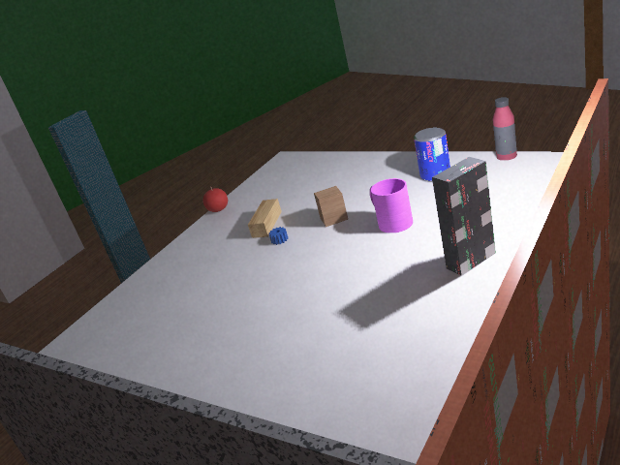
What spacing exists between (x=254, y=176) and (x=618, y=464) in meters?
1.260

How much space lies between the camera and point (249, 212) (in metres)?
1.573

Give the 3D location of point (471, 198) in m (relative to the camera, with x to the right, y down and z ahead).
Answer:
(0.281, -0.060, 1.082)

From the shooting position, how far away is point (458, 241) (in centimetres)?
109.8

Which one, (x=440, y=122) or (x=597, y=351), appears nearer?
(x=597, y=351)

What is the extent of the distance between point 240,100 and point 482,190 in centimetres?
402.7

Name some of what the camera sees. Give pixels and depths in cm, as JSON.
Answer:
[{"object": "box", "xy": [464, 214], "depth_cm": 108.5}, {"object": "can", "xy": [431, 152], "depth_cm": 143.7}]

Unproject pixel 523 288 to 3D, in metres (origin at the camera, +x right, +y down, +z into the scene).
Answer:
(0.287, 0.075, 0.836)

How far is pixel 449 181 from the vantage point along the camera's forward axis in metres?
1.040

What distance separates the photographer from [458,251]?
43.53 inches

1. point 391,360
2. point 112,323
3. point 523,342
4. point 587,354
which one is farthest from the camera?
point 587,354

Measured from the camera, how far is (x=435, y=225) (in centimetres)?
130.6

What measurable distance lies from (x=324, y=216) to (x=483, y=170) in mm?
424

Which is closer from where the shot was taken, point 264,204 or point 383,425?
point 383,425

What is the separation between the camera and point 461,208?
3.532 ft

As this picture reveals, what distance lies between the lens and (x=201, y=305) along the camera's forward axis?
1.254 meters

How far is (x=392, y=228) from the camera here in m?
1.313

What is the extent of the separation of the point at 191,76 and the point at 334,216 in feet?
11.483
